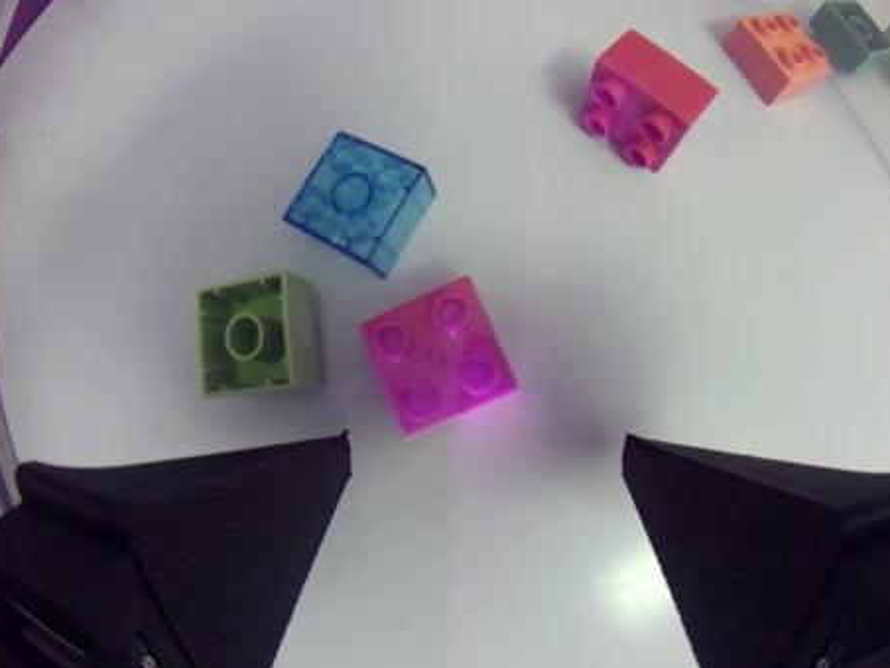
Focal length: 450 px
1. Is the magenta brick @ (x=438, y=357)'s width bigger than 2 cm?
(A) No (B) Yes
B
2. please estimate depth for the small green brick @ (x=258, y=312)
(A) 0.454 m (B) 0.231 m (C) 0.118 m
C
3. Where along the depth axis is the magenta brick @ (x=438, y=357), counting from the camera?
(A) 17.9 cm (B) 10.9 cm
B
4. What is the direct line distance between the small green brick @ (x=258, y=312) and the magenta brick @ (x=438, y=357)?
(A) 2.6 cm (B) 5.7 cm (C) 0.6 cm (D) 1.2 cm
B
